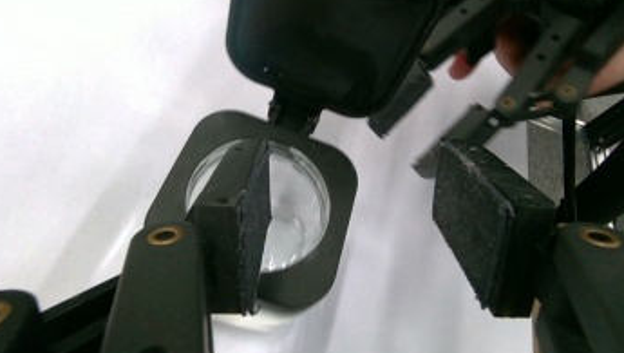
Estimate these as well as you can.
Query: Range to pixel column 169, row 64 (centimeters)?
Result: Approximately 27.5 cm.
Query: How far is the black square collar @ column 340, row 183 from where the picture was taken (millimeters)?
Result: 170 mm or so.
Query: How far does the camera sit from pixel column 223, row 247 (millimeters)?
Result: Close to 76 mm.
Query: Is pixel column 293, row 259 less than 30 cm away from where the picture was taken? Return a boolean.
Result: true
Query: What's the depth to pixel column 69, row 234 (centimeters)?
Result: Estimated at 21.0 cm.
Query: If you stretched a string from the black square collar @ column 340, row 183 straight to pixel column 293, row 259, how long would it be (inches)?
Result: Somewhere around 1.6 in.
